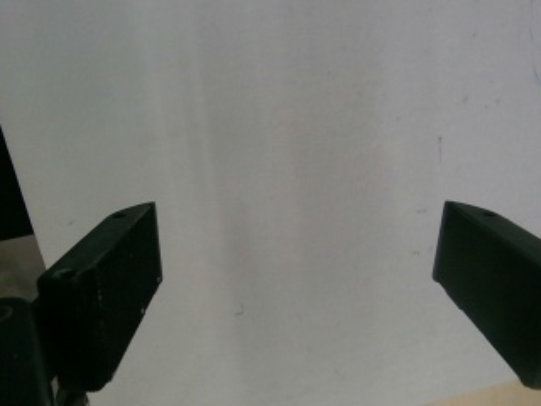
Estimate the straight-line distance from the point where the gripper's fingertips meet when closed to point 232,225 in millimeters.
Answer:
104

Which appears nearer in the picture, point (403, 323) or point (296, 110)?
point (296, 110)

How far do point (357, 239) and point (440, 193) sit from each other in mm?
59

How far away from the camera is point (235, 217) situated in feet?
0.694

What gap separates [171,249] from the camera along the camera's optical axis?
0.209 meters

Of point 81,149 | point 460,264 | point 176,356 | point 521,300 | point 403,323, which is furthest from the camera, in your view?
point 403,323

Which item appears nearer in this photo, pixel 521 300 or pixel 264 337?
pixel 521 300

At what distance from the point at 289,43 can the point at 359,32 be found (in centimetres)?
3.9

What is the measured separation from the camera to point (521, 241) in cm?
7.6

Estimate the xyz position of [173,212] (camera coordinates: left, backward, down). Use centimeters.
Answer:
(5.4, -20.5, 0.5)

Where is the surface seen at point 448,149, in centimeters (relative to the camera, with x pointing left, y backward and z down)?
(-10.8, -22.4, -3.2)

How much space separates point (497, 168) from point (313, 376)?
0.178 metres

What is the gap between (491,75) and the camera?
219 mm

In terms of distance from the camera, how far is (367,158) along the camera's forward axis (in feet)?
0.711

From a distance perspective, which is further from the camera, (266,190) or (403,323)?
(403,323)

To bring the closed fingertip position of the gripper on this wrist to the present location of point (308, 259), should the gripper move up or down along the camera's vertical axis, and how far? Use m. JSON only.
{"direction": "down", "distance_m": 0.028}

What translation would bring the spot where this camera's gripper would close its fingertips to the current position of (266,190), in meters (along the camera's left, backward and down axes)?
(0.010, -0.098, -0.014)

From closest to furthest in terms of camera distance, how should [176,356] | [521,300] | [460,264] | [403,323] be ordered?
1. [521,300]
2. [460,264]
3. [176,356]
4. [403,323]

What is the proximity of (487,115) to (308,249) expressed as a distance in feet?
0.446

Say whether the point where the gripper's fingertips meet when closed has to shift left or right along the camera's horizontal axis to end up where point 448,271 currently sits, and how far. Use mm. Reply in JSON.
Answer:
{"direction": "right", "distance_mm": 41}

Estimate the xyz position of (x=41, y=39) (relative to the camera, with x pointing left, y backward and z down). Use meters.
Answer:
(0.113, -0.177, -0.080)

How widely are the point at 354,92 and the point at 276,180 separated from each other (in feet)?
0.216

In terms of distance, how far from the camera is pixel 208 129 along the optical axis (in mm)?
199

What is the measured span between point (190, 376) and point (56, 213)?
0.126 m

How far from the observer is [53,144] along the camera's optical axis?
0.617 feet

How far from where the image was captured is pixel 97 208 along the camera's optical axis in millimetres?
198

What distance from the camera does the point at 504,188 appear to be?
236 mm
